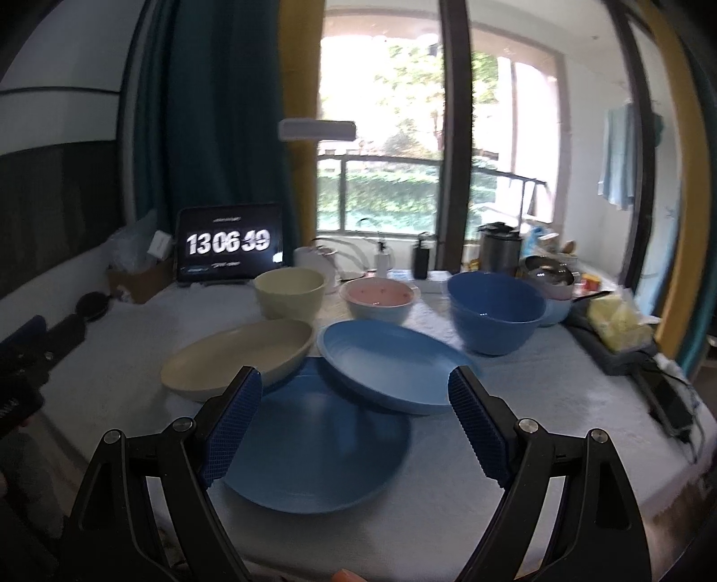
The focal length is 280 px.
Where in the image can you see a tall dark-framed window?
(403, 148)

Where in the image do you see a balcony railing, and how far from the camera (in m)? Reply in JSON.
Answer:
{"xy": [430, 168], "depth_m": 1.897}

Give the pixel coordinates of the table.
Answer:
[515,403]

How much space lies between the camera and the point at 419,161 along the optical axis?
1.885 meters

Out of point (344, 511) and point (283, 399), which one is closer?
point (344, 511)

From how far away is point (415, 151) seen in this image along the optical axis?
71.81 inches

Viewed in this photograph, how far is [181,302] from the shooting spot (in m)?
0.467

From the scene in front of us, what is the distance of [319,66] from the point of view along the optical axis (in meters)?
0.440

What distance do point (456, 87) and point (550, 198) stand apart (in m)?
1.901

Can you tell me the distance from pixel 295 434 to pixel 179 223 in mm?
535

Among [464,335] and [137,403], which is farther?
[464,335]

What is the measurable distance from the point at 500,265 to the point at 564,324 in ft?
0.611

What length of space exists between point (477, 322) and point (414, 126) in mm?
1868

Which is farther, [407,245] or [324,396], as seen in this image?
[407,245]

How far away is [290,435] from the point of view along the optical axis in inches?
9.23

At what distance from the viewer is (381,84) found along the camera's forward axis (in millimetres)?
1554

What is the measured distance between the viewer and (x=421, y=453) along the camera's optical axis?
0.220 m

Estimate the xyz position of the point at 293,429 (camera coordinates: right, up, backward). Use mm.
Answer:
(-60, -134, -242)

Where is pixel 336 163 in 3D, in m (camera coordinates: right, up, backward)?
(-0.137, 0.982, -1.936)

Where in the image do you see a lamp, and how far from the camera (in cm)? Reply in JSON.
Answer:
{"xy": [317, 130], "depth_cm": 45.8}

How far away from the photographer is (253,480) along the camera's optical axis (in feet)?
0.593
